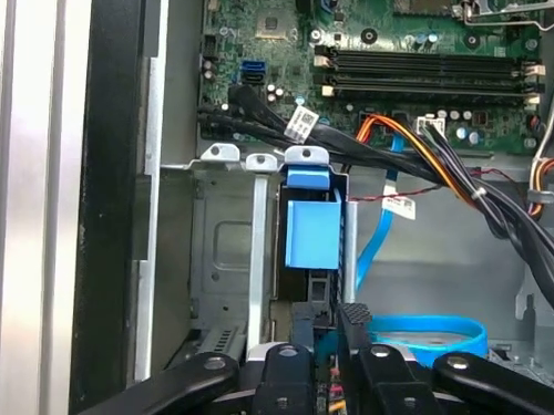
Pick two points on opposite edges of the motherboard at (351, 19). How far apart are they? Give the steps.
Real size: about 22.4 cm
Edges: (205, 19), (520, 19)
Size in pixels = 520 - 205 = 315 px
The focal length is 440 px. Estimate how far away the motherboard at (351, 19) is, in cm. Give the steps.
Distance from the camera = focal length * real size / size in pixels = 440 * 22.4 / 315 = 31.3 cm
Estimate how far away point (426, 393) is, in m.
0.091
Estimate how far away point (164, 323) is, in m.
0.246
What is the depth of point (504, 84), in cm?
30.9
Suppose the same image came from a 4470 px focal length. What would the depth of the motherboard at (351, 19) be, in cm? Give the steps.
Distance from the camera = focal length * real size / size in pixels = 4470 * 22.4 / 315 = 317.9 cm
